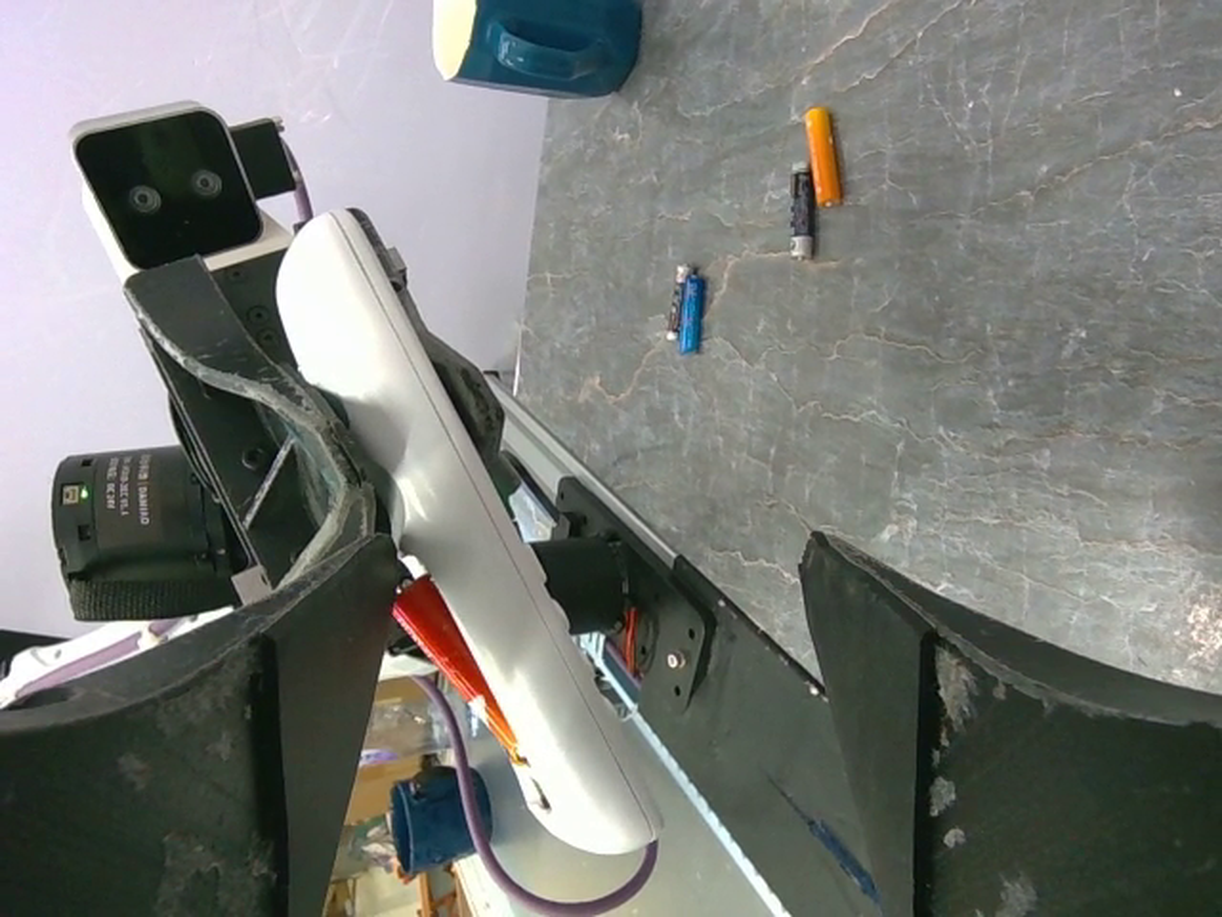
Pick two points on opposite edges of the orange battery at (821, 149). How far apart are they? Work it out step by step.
Actual size ~ 4.4 cm
Endpoints: (816, 107), (830, 206)
Apparent size = sqrt((830 - 816)**2 + (206 - 107)**2) = 100 px
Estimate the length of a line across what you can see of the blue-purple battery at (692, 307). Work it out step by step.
Actual size ~ 4.5 cm
Endpoints: (688, 355), (695, 273)
Apparent size = sqrt((695 - 688)**2 + (355 - 273)**2) = 82 px
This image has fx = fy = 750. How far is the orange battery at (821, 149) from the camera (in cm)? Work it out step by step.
Distance = focal length * actual size / apparent size = 750 * 4.4 / 100 = 33.0 cm
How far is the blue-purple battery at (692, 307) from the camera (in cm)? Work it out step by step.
Distance = focal length * actual size / apparent size = 750 * 4.5 / 82 = 41.2 cm
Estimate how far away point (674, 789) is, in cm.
45.6
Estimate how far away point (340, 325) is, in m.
0.14
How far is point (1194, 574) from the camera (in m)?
0.21
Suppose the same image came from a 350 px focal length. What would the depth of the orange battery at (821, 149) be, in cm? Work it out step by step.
Distance = focal length * actual size / apparent size = 350 * 4.4 / 100 = 15.4 cm
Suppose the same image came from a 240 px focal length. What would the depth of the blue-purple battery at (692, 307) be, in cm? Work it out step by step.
Distance = focal length * actual size / apparent size = 240 * 4.5 / 82 = 13.2 cm
